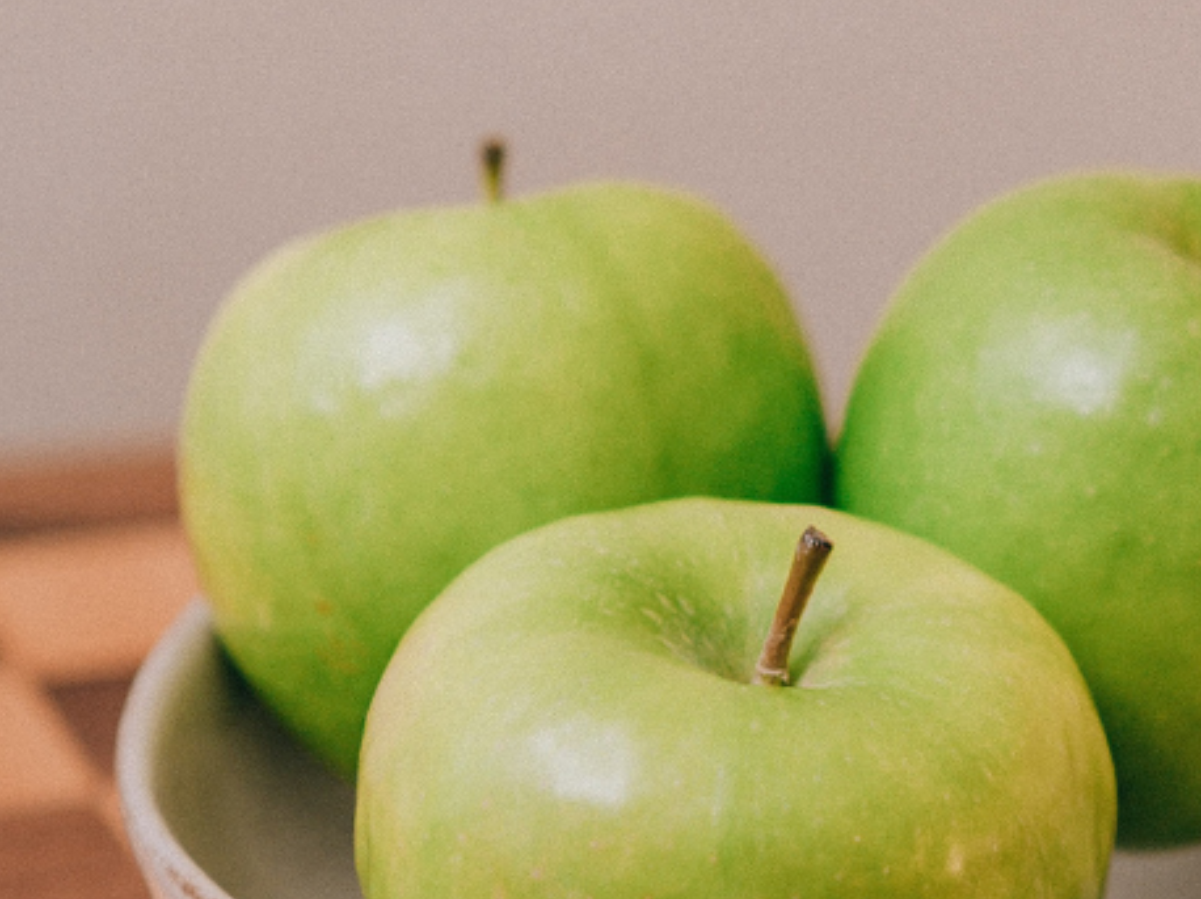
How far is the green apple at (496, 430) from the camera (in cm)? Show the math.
Edges: (203, 591), (764, 257)
True span ≈ 10.5 cm
Apparent span = sqrt((764 - 203)^2 + (591 - 257)^2) = 653 px
Focal length ≈ 3200 px
Distance from the camera = focal length * true span / apparent span = 3200 * 10.5 / 653 = 51.5 cm
